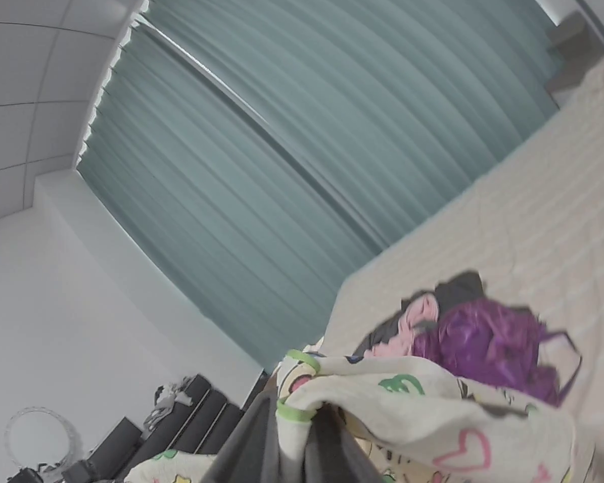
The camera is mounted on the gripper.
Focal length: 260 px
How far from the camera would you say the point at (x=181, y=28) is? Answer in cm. Around 138.4 cm.
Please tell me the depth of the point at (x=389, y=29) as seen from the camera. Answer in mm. Its depth is about 1139 mm.
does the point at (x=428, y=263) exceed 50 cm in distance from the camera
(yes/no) yes
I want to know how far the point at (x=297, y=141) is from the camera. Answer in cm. Roughly 148.4 cm from the viewpoint.
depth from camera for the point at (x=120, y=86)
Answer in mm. Looks like 1649 mm.
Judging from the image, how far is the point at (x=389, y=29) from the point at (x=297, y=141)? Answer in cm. About 81.0 cm, straight-line.
